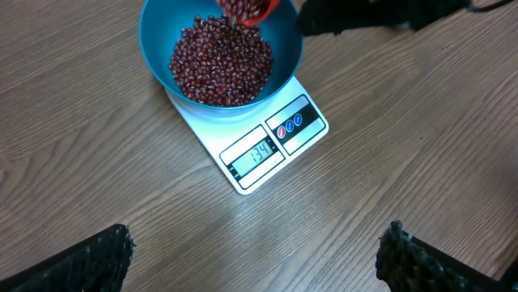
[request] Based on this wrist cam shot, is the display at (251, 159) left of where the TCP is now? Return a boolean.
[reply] true
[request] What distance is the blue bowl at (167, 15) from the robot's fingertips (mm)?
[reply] 286 mm
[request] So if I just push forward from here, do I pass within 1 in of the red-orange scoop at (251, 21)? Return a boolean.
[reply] false
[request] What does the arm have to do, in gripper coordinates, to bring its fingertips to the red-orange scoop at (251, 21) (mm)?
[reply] 8 mm to the left, then 70 mm up, then 190 mm forward
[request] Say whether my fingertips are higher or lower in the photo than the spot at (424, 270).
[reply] higher
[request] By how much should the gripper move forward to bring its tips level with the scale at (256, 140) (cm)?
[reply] 23 cm
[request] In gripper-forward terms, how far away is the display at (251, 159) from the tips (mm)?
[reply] 219 mm
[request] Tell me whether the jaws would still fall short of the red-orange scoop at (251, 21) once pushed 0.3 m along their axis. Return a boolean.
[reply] false
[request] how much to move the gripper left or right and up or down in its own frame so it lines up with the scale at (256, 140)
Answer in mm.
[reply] 5 mm to the left, then 68 mm down
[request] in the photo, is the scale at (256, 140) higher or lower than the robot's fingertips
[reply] higher
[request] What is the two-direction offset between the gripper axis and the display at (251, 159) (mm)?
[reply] 11 mm to the left, then 87 mm down
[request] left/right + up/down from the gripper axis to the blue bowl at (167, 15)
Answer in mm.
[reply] 103 mm to the left, then 75 mm up
